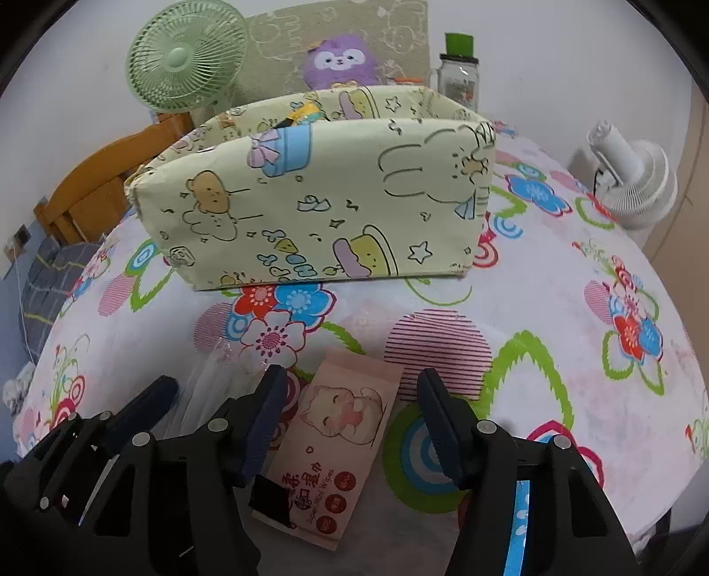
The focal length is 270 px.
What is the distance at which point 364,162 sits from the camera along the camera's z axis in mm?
102

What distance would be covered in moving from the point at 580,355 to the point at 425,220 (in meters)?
0.124

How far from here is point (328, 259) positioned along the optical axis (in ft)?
0.487

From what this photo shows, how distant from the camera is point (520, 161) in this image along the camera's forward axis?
28.2 centimetres

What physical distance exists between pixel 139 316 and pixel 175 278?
0.152 feet

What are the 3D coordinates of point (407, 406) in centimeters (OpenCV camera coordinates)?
(2.6, 4.8, 12.0)

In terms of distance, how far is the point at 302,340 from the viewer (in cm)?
14.6

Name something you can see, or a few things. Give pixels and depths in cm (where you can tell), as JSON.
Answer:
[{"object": "purple plush toy", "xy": [339, 62]}, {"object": "pale green fabric storage box", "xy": [319, 204], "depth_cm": 12.0}]

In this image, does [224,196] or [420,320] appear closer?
[224,196]

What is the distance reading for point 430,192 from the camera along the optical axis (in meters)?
0.115

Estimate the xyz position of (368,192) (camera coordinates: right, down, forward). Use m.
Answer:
(0.007, -0.050, 0.115)

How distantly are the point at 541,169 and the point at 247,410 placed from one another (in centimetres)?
40.7

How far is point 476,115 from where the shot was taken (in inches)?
3.96

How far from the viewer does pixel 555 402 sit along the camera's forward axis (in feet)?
0.350

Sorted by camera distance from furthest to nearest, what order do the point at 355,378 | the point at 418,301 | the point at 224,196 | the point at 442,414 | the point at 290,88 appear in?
1. the point at 290,88
2. the point at 418,301
3. the point at 355,378
4. the point at 224,196
5. the point at 442,414

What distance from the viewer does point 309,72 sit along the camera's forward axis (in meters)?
0.361

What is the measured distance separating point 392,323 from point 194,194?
0.123 m

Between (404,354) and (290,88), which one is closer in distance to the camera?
(404,354)
